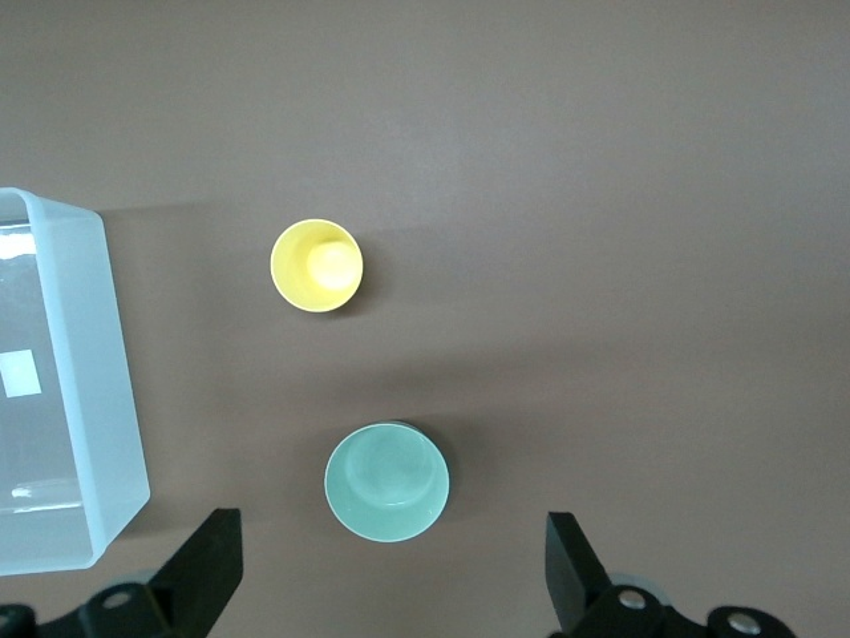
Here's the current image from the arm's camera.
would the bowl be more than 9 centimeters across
Yes.
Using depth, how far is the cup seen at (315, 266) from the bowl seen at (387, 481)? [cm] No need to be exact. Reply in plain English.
Somewhere around 24 centimeters.
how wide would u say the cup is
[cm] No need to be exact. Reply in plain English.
My estimate is 9 centimeters.
